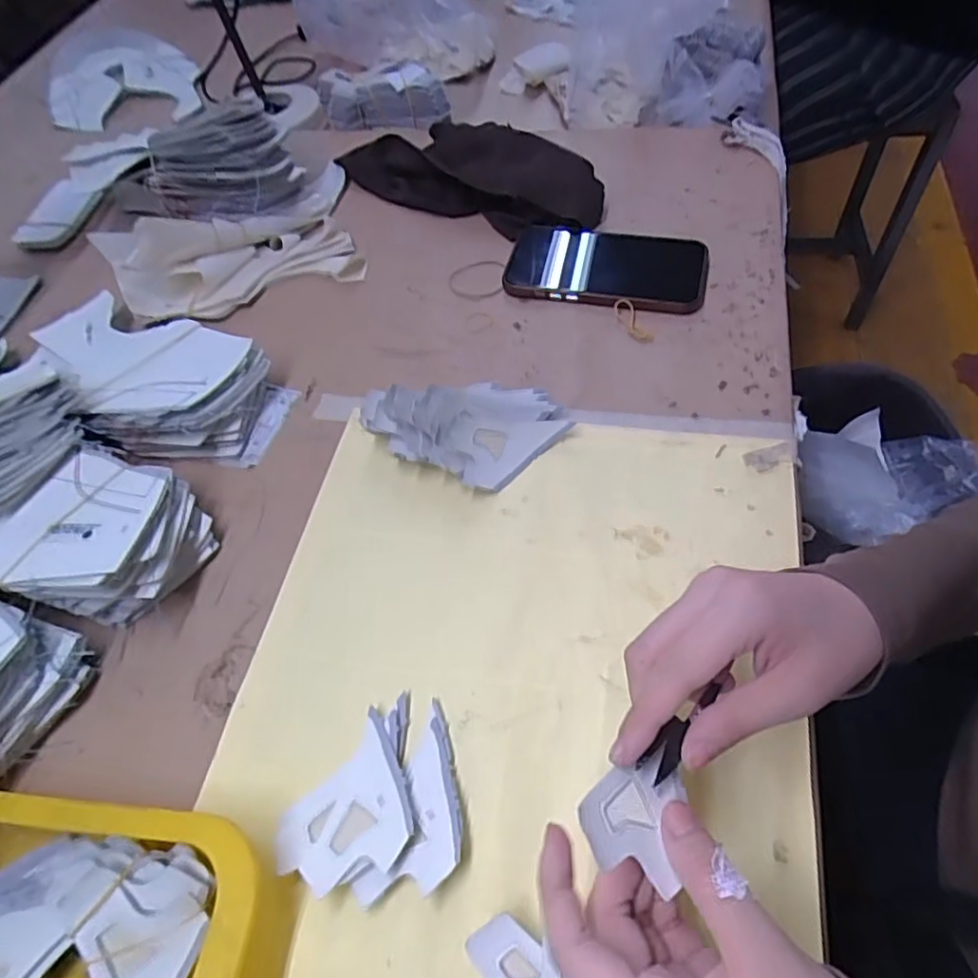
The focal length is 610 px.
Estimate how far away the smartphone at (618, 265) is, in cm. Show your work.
Edges: (507, 260), (707, 280)
Real span across the line of sight ≈ 16.9 cm
Apparent span = √((707 − 507)² + (280 − 260)²) = 201 px
Depth = focal length × real span / apparent span = 610 × 16.9 / 201 = 51.3 cm
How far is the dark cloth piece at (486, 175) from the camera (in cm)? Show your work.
Edges: (356, 147), (601, 223)
Real span across the line of sight ≈ 24.6 cm
Apparent span = √((601 − 356)² + (223 − 147)²) = 257 px
Depth = focal length × real span / apparent span = 610 × 24.6 / 257 = 58.4 cm
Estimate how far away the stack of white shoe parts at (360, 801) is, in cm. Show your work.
Edges: (370, 709), (368, 907)
Real span across the line of sight ≈ 10.1 cm
Apparent span = √((370 − 368)² + (907 − 709)²) = 198 px
Depth = focal length × real span / apparent span = 610 × 10.1 / 198 = 31.1 cm
